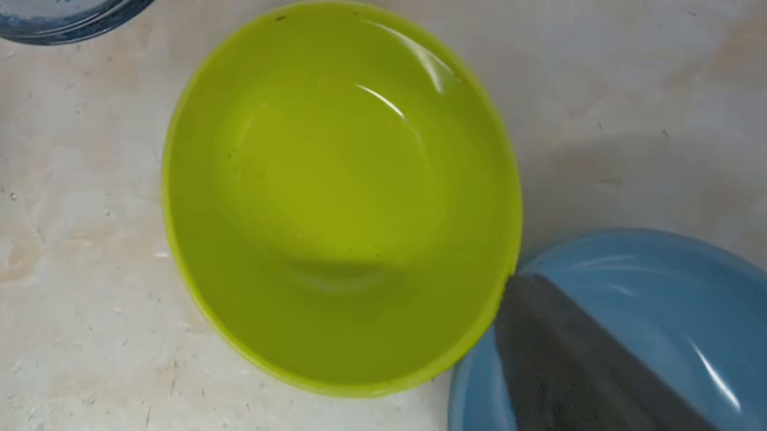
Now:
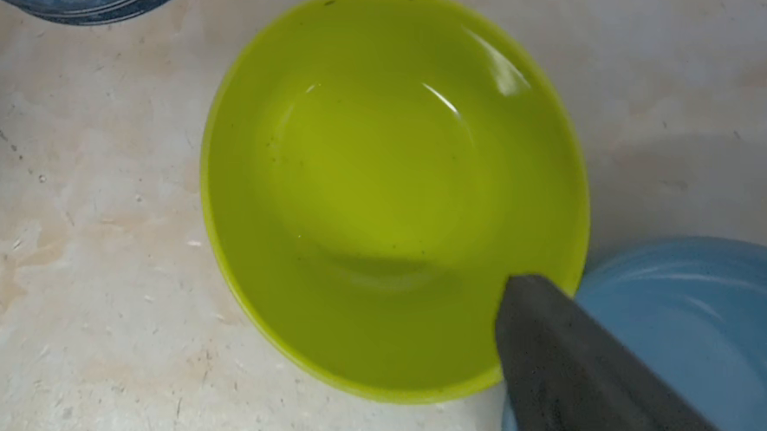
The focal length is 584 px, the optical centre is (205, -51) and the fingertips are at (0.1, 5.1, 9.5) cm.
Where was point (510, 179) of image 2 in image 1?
[453, 182]
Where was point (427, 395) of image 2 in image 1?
[377, 389]
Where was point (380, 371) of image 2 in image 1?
[337, 370]
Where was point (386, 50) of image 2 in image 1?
[335, 62]
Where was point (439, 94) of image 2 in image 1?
[390, 103]
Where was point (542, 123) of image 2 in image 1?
[479, 128]
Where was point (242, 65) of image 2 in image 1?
[199, 80]
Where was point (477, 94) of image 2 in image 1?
[424, 102]
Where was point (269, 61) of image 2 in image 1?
[226, 75]
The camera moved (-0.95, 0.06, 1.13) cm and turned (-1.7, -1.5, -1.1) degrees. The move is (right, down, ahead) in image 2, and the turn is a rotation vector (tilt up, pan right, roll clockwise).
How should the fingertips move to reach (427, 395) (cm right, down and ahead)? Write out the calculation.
Match in image 1: (377, 389)
Lens distortion: small
Without the rotation = (377, 389) rotated by (1.7, 1.5, 1.1) degrees = (382, 369)
Parallax in x = 382 - 427 = -45 px
Pixels from centre = 382 - 205 = 177 px
Depth = (focal length * move right - pixels from centre * move ahead) / parallax = (584 * (-0.95) - 177 * 1.13) / (-45) = (-554.8 - 200.01) / (-45) = -754.81 / (-45) = 16.8 cm
Right of the camera ≈ 6.4 cm
Down from the camera ≈ 12.0 cm
Offset = (right, down, depth) - fingertips = (6.4, 12.0, 16.8) - (0.1, 5.1, 9.5) = (6.3, 6.9, 7.3) cm
If I closed now, would that point be between the fingertips? no
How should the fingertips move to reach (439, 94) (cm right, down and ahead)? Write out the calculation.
Match in image 1: (390, 103)
Lens distortion: small
Without the rotation = (390, 103) rotated by (1.7, 1.5, 1.1) degrees = (403, 90)
Parallax in x = 403 - 439 = -36 px
Pixels from centre = 403 - 205 = 198 px
Depth = (focal length * move right - pixels from centre * move ahead) / parallax = (584 * (-0.95) - 198 * 1.13) / (-36) = (-554.8 - 223.74) / (-36) = -778.54 / (-36) = 21.6 cm
Right of the camera ≈ 8.7 cm
Down from the camera ≈ 5.0 cm
Offset = (right, down, depth) - fingertips = (8.7, 5.0, 21.6) - (0.1, 5.1, 9.5) = (8.6, -0.1, 12.1) cm
If I closed now, would that point be between the fingertips? no
